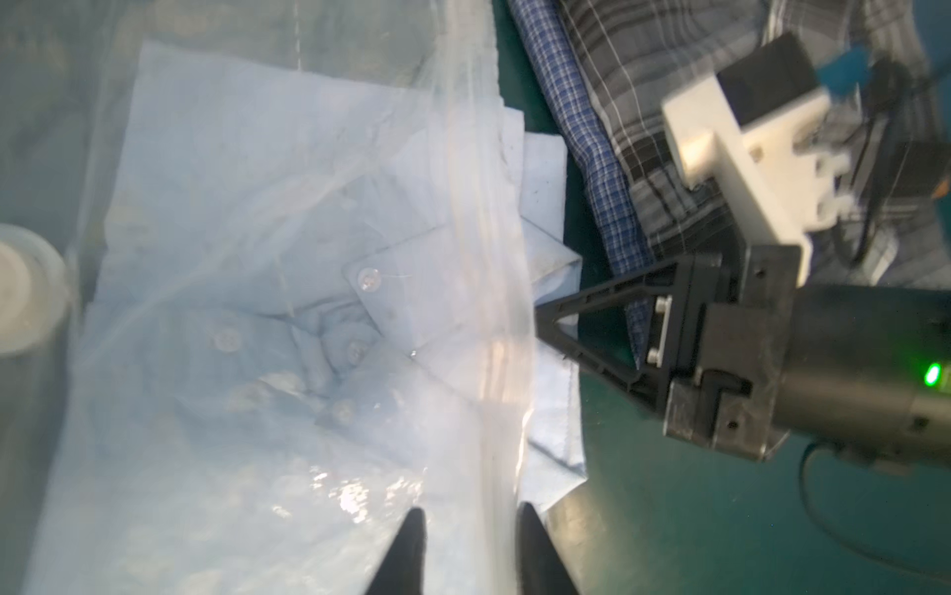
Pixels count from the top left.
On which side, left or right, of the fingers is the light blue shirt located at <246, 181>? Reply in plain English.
In this image, the light blue shirt located at <246, 181> sits on the gripper's left.
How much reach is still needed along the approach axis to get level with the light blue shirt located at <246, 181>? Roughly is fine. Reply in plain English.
The axial distance from the jaws to the light blue shirt located at <246, 181> is 11 cm.
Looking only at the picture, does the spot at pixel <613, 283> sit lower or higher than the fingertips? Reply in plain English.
The spot at pixel <613, 283> is higher in the picture.
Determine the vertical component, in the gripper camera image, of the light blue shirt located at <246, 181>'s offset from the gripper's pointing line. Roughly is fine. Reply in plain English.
Relative to where the jaws point in the wrist view, the light blue shirt located at <246, 181> is 6 cm up.
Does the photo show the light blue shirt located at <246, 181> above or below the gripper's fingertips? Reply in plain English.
The light blue shirt located at <246, 181> appears above the gripper's fingertips in the photo.
